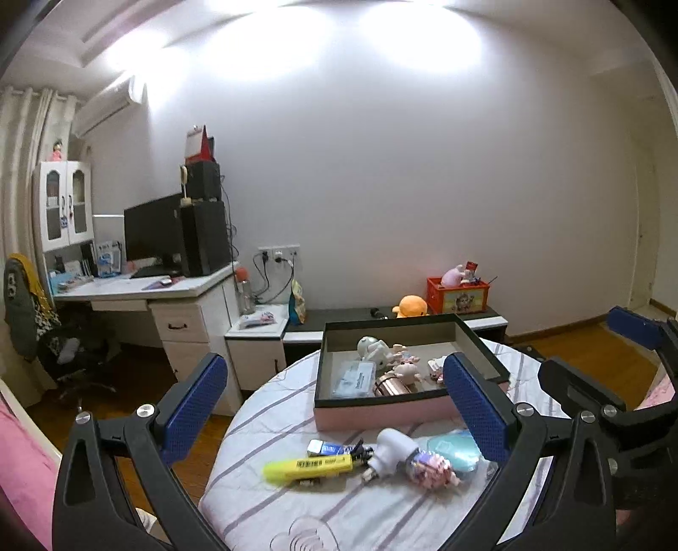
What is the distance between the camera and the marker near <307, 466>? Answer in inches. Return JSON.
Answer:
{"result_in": 9.1}
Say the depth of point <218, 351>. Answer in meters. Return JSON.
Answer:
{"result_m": 1.128}
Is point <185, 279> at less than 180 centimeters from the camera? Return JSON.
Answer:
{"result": true}
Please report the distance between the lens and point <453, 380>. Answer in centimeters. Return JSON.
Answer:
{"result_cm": 9.5}
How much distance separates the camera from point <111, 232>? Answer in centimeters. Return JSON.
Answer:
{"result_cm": 149.4}
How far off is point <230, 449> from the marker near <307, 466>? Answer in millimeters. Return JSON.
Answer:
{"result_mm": 116}
